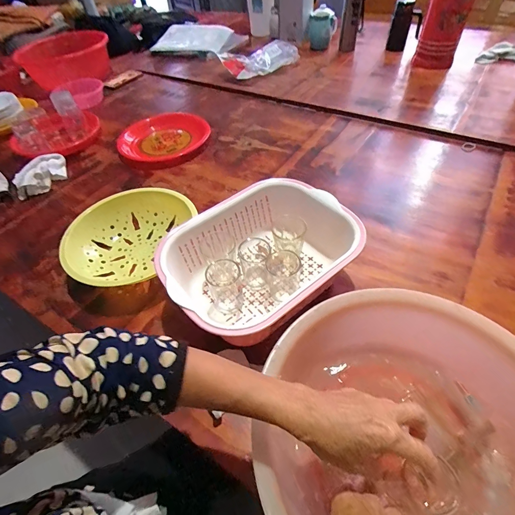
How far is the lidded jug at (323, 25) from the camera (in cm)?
130.7
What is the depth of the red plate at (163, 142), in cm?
93.5
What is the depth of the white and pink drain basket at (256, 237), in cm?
52.9
